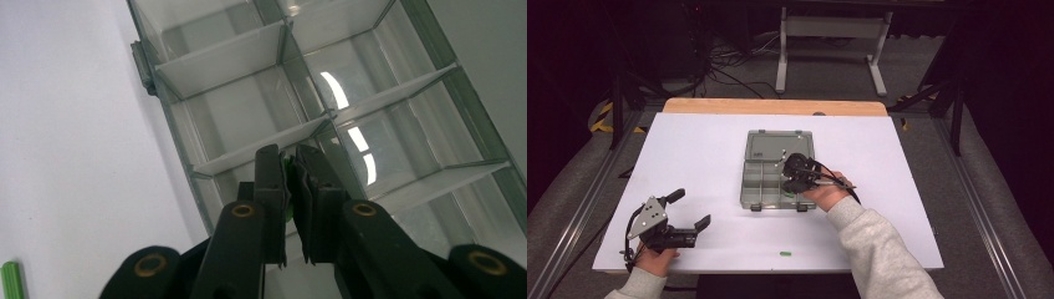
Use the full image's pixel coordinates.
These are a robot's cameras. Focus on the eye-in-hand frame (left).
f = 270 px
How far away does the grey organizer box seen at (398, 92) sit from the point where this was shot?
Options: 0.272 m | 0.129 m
0.129 m

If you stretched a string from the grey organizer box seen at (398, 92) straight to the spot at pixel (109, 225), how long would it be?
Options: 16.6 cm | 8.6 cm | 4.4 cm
16.6 cm

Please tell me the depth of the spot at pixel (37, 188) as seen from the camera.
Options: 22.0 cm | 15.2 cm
15.2 cm

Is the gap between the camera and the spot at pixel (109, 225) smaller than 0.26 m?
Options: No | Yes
Yes

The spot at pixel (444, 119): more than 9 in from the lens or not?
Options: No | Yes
No

